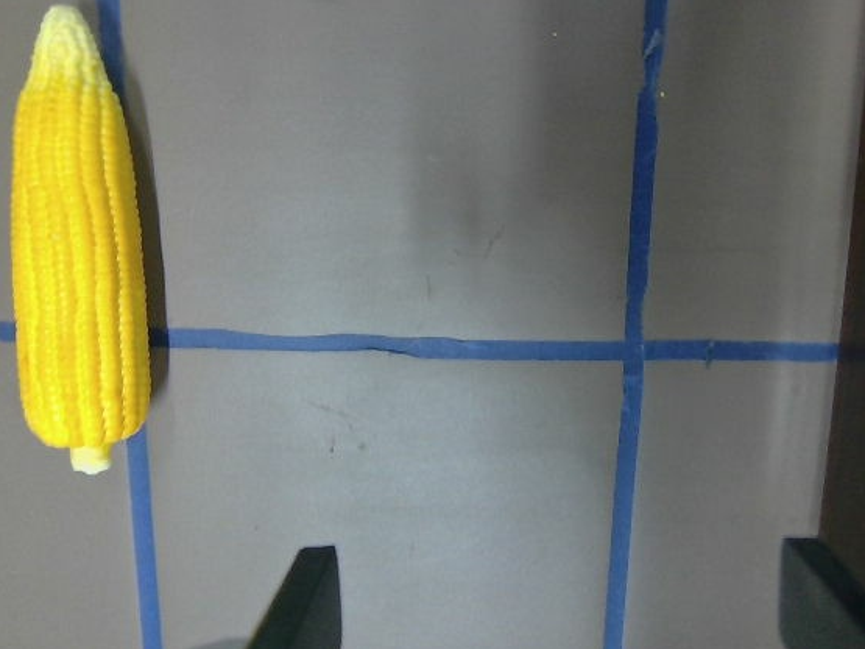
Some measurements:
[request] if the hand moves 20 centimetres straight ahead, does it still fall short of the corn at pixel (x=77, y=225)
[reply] no
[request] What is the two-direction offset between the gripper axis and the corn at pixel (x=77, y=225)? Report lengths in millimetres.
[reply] 187 millimetres left, 72 millimetres up
